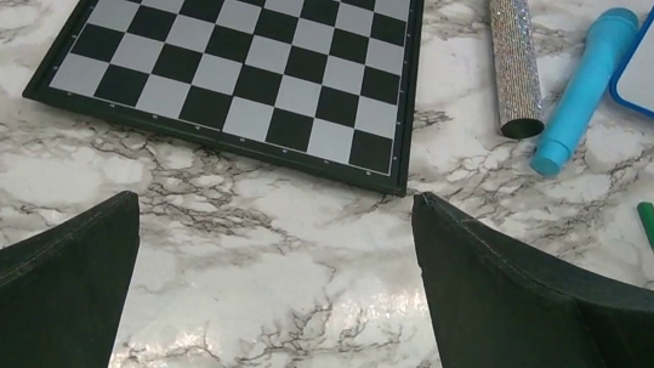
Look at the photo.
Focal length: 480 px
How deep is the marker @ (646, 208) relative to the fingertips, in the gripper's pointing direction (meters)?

about 0.154 m

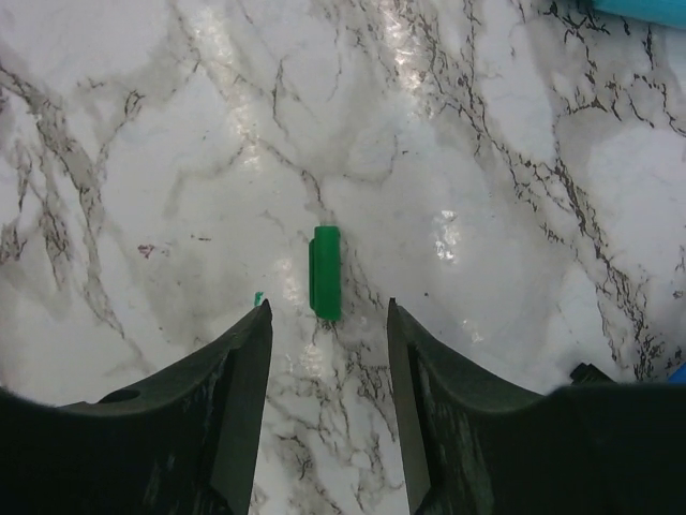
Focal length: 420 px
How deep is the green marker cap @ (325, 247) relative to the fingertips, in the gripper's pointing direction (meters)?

about 0.043 m

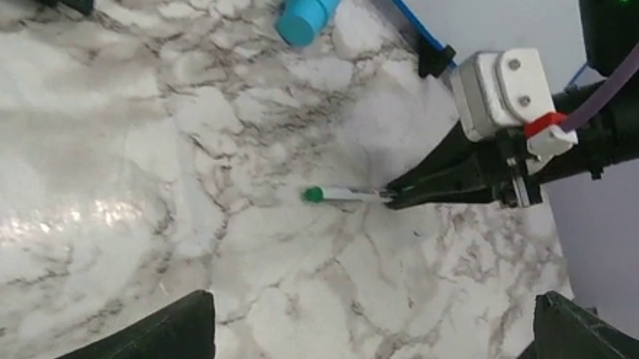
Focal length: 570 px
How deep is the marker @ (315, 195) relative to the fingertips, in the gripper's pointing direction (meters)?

about 0.174 m

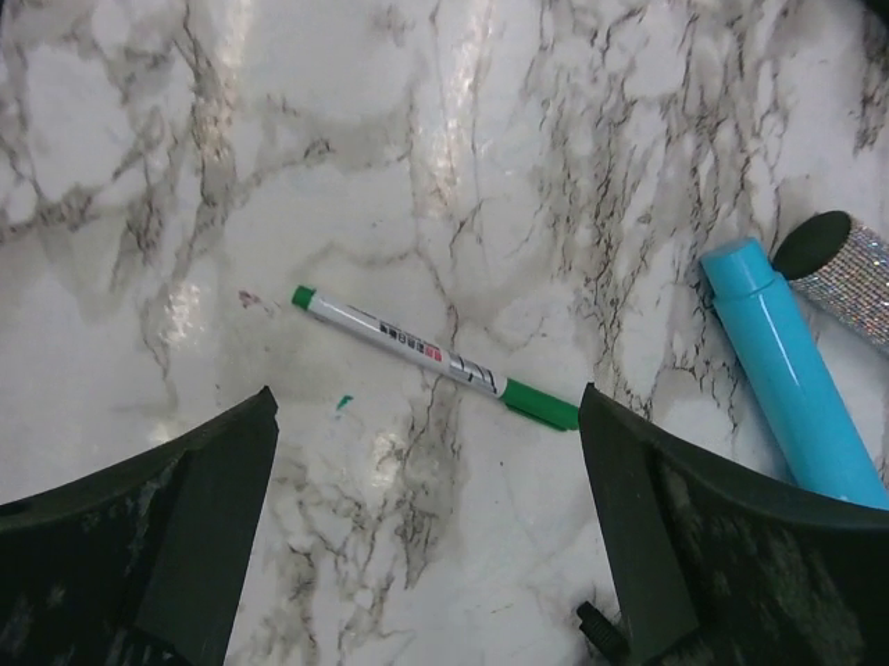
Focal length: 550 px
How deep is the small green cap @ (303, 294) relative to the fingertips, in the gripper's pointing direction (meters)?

about 0.081 m

